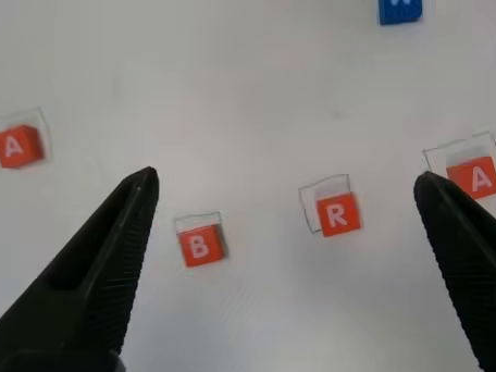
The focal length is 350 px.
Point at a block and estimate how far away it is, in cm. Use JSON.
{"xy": [17, 140], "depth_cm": 29.4}
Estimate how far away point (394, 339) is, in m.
0.286
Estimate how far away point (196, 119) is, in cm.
29.9
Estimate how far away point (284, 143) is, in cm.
29.4
